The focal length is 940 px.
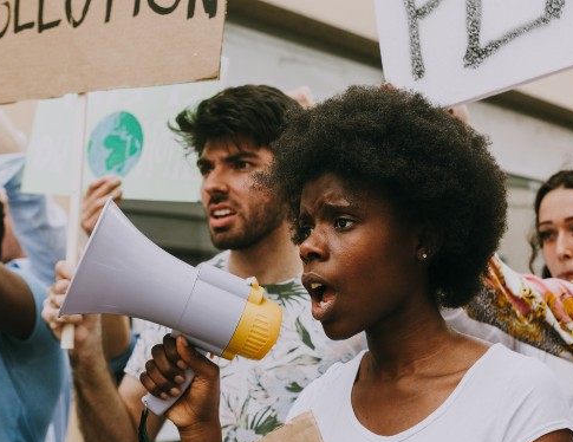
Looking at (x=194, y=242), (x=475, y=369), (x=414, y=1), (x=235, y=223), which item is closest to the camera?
(x=475, y=369)

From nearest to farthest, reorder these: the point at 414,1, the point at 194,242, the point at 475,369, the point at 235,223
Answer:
1. the point at 475,369
2. the point at 414,1
3. the point at 235,223
4. the point at 194,242

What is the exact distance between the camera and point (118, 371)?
254 cm

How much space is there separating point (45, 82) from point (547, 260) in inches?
52.9

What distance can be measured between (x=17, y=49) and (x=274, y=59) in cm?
258

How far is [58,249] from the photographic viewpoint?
2.55m

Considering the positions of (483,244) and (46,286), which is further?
(46,286)

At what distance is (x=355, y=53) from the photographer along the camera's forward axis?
4896mm

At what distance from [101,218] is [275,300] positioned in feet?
2.23

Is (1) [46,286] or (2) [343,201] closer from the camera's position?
(2) [343,201]

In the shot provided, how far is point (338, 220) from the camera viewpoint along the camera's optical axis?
1.41 meters

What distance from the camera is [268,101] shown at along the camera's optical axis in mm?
2127

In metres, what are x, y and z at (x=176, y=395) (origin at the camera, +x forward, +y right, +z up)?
(1.50, -0.18, -0.28)

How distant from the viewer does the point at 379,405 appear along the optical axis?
1389 millimetres

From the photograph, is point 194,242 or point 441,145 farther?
point 194,242

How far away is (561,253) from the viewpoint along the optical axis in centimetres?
235

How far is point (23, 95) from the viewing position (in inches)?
75.3

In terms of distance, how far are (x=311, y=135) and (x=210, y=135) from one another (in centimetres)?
65

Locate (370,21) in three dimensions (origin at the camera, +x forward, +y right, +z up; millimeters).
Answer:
(4835, 429, 1017)

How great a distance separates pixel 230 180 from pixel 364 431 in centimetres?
85

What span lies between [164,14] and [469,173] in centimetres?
66

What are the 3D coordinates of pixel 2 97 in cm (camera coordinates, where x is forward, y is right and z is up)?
(196, -58, 25)

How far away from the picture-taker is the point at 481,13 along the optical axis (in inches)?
63.4
